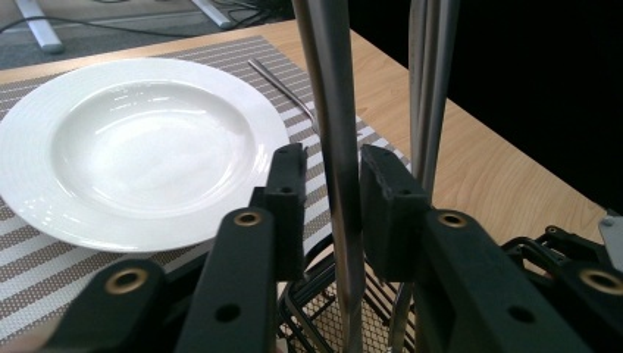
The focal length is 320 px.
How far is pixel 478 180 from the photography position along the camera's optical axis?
0.376 m

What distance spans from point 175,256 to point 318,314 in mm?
111

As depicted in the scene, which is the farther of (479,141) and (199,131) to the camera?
(479,141)

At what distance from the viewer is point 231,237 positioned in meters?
0.068

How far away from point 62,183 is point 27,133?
0.161 ft

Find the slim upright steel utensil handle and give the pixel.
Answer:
[338,147]

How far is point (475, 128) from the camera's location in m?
0.448

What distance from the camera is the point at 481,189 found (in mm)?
367

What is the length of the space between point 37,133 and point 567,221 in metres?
0.527

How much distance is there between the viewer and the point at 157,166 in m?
0.269

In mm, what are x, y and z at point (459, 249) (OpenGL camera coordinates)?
(30, -15, -64)

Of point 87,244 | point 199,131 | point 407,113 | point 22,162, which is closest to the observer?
point 87,244

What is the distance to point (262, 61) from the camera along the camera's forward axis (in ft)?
1.385

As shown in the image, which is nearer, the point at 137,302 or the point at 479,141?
the point at 137,302

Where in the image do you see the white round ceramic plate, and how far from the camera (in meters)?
(138, 147), 0.275 meters

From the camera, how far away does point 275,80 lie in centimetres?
39.5

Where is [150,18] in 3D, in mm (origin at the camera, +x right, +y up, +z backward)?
(-788, 779, -1560)

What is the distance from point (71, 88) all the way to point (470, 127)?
465 millimetres

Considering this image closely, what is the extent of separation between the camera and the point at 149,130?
28.9 centimetres
